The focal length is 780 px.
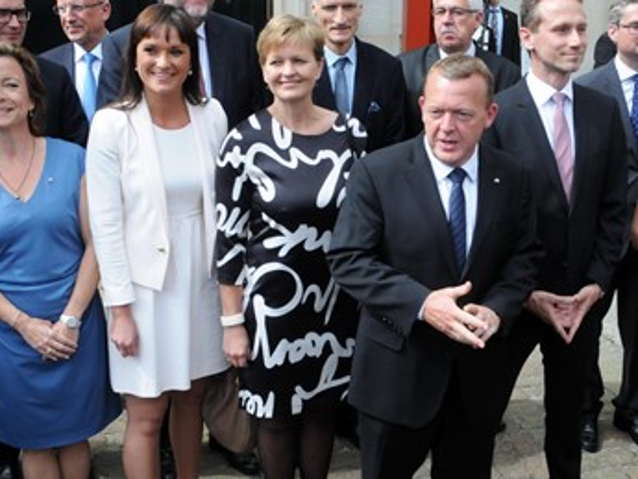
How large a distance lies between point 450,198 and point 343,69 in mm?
1466

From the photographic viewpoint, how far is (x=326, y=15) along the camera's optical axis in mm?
3852

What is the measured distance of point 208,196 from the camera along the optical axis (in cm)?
301

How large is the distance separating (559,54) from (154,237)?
173 centimetres

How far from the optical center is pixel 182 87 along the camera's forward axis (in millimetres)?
3047

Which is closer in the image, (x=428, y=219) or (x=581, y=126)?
(x=428, y=219)

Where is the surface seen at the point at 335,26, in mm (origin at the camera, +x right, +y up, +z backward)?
(84, 1049, -3817)

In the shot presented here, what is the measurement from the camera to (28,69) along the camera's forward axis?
2994mm

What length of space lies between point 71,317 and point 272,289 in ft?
2.49

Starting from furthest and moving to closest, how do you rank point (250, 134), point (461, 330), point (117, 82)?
point (117, 82) > point (250, 134) > point (461, 330)

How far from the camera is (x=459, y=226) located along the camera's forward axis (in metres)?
2.64

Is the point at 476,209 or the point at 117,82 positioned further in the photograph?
the point at 117,82

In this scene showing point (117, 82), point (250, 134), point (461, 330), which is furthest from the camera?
point (117, 82)

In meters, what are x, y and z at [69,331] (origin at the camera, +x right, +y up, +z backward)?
(-0.93, -0.34, -2.97)

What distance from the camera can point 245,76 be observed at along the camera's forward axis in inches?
147

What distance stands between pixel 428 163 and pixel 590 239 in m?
0.93

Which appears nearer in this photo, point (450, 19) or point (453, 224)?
point (453, 224)

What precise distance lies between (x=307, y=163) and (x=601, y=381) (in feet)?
8.43

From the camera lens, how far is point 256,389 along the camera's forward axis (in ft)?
9.98

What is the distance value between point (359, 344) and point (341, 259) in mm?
346

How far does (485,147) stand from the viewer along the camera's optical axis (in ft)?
9.01

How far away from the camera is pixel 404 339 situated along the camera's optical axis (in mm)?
2629

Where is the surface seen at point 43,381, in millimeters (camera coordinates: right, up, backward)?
(-1032, -535, -3014)
